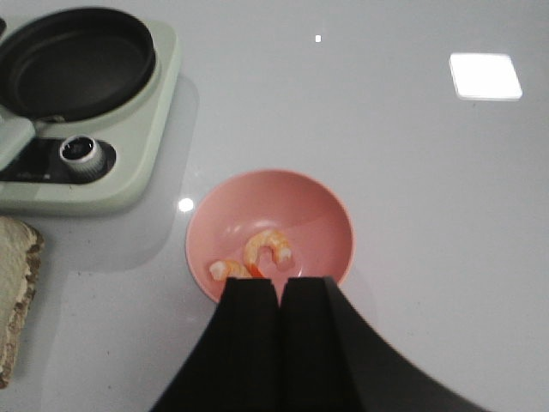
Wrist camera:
> Range to the pink bowl at (322, 215)? In m, please.
0.371
> Is the camera more than 0.2 m away from the surface at (304, 185)? (Y/N)
Y.
> Depth-wise, the surface at (106, 269) or the surface at (407, 118): which comes first?
surface at (106, 269)
> What's the 3D distance the pink bowl at (322, 215) to the surface at (106, 269)? In m, please.
0.205
